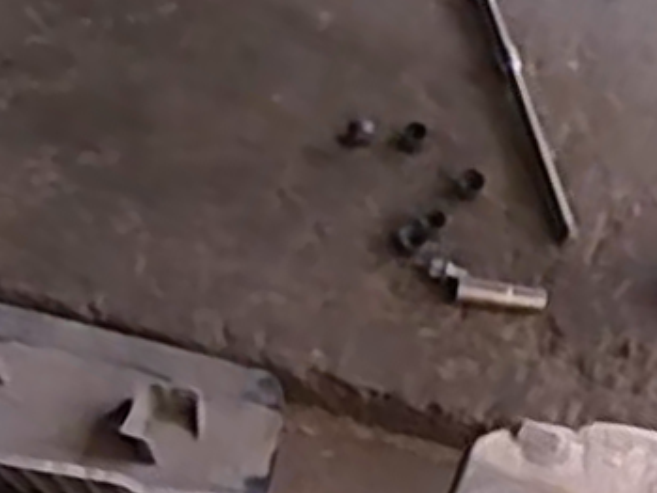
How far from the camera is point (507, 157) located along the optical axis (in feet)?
4.31

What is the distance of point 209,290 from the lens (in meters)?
1.20

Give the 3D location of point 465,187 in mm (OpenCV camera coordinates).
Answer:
(134, -58, 1285)

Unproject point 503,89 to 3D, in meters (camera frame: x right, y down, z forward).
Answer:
(0.184, -0.166, 1.391)

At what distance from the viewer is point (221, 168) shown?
130.5cm

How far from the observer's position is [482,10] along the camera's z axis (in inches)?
57.99

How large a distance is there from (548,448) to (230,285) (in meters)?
0.93

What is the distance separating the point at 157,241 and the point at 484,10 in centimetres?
49.0

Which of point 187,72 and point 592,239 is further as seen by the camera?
point 187,72

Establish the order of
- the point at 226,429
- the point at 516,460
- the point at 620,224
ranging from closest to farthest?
1. the point at 516,460
2. the point at 226,429
3. the point at 620,224

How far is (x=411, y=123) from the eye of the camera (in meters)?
1.34

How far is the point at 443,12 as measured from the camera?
57.86 inches

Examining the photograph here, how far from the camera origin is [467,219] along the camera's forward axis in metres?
1.26

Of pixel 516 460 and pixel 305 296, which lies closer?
pixel 516 460

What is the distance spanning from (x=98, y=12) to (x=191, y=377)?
525 mm

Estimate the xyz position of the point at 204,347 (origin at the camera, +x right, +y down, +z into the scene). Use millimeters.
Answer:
(-113, 92, 1170)

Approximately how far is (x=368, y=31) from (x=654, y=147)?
33.8 cm

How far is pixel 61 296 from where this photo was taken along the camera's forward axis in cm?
119.9

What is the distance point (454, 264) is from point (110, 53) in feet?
1.56

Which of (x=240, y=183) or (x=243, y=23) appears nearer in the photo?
(x=240, y=183)

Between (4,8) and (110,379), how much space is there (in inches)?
20.96

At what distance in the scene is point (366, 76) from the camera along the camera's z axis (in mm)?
1399

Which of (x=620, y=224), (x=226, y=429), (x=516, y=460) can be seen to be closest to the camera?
(x=516, y=460)
